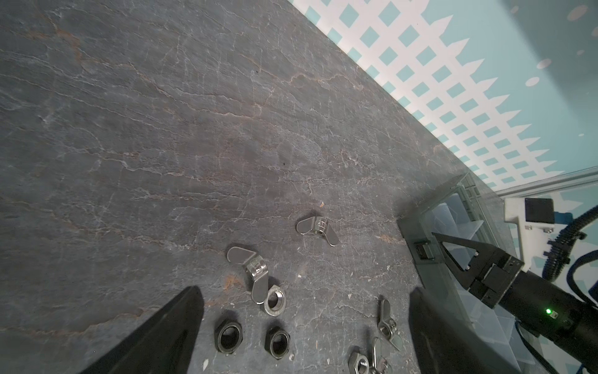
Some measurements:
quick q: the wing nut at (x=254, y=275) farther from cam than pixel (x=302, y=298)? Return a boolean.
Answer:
false
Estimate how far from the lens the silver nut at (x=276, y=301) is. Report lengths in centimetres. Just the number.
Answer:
21
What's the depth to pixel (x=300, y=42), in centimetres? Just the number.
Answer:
37
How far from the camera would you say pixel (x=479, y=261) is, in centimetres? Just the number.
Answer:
28
